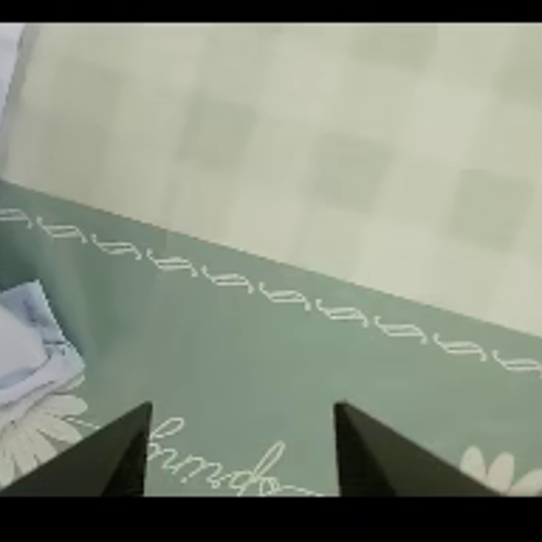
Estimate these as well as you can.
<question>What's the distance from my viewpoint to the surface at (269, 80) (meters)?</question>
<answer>0.367 meters.</answer>
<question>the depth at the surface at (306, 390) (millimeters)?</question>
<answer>394 millimeters.</answer>
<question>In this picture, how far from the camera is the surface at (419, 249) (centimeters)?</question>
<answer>37.6 centimeters.</answer>
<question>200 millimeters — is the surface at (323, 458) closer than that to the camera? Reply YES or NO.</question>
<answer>NO.</answer>
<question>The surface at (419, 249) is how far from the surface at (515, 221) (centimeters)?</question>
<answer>5.4 centimeters.</answer>
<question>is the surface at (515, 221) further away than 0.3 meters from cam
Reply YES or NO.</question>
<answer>YES.</answer>
